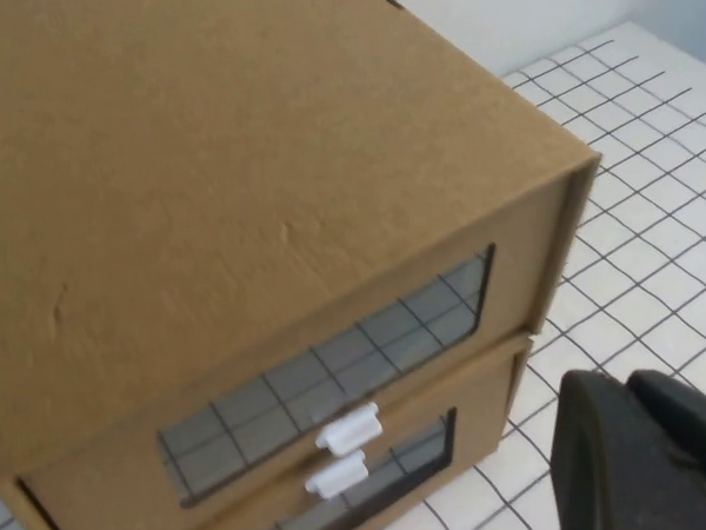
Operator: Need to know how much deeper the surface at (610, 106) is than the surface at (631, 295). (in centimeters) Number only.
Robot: 13.1
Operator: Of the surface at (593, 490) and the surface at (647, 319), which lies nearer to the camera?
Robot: surface at (593, 490)
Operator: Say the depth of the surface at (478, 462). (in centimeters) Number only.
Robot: 39.6
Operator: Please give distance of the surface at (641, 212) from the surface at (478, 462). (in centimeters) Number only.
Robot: 24.6
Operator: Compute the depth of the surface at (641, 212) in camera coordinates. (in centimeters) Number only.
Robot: 53.1
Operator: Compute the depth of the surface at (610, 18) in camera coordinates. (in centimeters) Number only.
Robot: 67.2
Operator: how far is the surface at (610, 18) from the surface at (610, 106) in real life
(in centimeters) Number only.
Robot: 11.5
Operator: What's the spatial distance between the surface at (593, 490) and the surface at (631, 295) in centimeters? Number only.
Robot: 41.5
